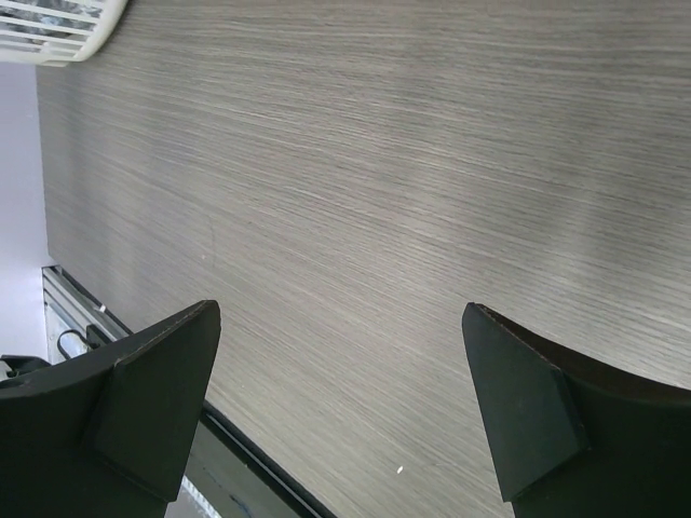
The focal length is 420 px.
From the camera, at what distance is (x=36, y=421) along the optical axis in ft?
0.203

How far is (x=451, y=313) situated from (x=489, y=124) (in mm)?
121

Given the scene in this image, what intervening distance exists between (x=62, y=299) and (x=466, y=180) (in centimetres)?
77.0

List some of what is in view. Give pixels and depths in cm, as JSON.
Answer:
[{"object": "bare table", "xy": [356, 162], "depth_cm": 31.0}]

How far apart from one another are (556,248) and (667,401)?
0.190m

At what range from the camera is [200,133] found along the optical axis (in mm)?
420

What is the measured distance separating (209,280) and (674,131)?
0.402 metres

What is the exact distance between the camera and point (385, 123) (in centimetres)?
28.9

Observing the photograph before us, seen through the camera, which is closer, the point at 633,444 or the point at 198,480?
the point at 633,444

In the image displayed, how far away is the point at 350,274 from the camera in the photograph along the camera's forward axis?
1.085 feet

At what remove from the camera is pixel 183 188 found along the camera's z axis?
1.492ft

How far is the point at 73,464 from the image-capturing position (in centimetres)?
7.1

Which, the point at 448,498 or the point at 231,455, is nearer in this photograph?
the point at 448,498

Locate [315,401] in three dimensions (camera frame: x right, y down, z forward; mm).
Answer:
(-28, 129, 380)

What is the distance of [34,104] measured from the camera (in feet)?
2.229

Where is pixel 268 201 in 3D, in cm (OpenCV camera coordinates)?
(-7.0, -5.1, 37.4)

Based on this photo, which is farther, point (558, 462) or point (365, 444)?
point (365, 444)

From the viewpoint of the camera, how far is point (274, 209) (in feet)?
1.218
